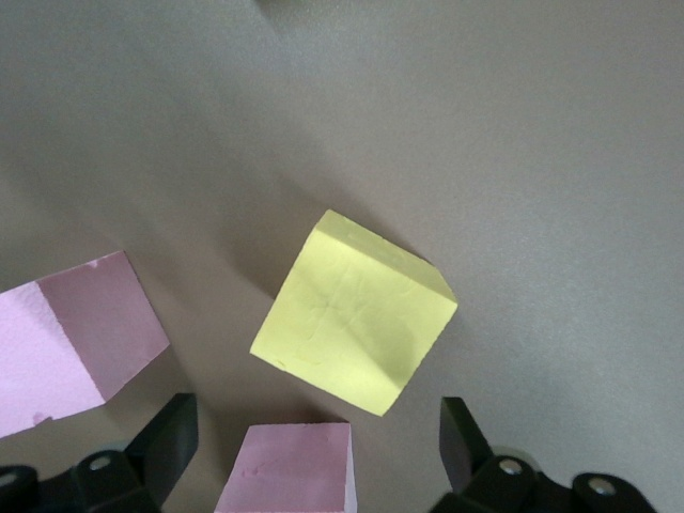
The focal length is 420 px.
distance from camera to the yellow block at column 353, row 310 (cm): 16.1
foreground pick, the pinkish block at column 291, row 470 vs pixel column 195, row 426: pixel column 195, row 426
pixel column 271, row 446 depth (cm): 22.8
pixel column 325, row 133 depth from viewpoint (cm): 20.3
pixel column 338, row 152 observed depth (cm): 20.5
estimated depth of pixel column 94, row 165 (cm): 21.4
distance camera to pixel column 151, row 125 (cm): 20.7
